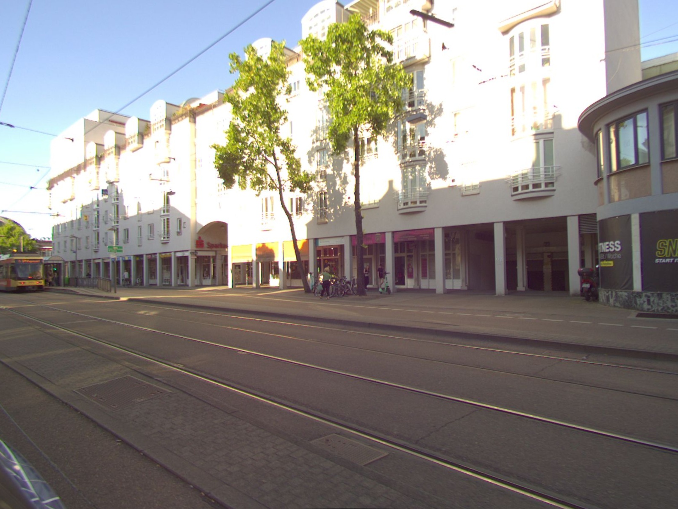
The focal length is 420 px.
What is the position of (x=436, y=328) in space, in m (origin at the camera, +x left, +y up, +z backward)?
(-2.36, -1.74, -10.15)

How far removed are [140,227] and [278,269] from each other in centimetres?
2084

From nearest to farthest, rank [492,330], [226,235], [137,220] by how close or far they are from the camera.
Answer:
[492,330]
[226,235]
[137,220]

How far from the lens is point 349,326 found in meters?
11.1

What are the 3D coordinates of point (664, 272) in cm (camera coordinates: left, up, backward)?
(-949, -52, -1205)

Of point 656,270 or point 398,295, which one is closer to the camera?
point 656,270

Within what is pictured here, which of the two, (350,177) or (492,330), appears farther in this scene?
(350,177)

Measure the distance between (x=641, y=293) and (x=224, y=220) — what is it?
31727 mm

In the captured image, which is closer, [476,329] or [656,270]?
[476,329]

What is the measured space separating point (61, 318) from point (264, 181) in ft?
44.9

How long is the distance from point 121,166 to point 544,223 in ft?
160

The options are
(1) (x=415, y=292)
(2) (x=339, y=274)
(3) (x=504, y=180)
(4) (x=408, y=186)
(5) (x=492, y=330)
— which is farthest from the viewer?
(2) (x=339, y=274)

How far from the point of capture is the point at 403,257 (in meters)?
27.6

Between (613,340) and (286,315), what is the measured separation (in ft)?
30.4

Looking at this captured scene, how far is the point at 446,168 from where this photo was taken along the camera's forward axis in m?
22.2

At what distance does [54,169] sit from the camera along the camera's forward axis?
72.2 meters

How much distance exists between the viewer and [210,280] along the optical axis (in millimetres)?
43820

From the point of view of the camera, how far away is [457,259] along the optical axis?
83.5ft

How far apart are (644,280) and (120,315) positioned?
61.3 feet

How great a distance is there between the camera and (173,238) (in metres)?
42.8

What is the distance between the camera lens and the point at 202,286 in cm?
4470

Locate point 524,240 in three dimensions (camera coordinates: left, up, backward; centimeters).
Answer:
(-991, 75, -2230)

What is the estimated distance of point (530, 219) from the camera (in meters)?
19.2
